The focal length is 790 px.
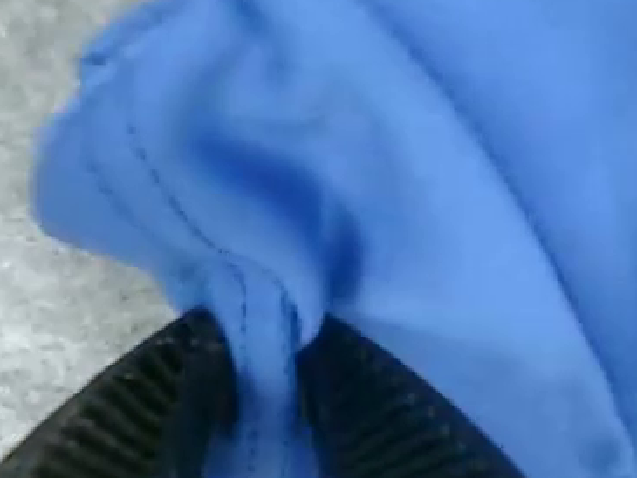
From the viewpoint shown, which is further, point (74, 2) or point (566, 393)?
point (566, 393)

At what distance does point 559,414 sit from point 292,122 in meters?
0.062

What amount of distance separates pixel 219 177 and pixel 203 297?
0.020m

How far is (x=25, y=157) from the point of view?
0.106 metres

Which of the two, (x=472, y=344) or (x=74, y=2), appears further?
(x=472, y=344)

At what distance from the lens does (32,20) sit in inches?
3.79

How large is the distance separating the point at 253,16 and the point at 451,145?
3.0 centimetres

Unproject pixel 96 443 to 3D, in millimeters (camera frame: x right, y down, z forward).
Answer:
(-27, 25, 95)

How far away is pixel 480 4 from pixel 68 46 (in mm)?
51

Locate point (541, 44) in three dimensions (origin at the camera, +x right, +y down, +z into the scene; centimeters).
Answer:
(2.7, -2.4, 9.8)

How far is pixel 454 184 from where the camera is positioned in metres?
0.104

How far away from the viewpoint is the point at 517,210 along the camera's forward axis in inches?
4.20

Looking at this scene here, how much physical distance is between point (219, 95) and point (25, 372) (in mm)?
58

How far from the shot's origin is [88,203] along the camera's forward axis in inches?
4.18

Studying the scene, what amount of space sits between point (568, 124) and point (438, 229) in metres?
0.021

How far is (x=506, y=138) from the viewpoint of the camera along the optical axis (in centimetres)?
10.4

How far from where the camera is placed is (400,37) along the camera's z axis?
9.7 centimetres

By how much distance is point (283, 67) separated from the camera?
0.097 m

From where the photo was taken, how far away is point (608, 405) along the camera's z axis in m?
0.122

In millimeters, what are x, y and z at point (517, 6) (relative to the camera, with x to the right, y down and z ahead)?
(24, -28, 95)
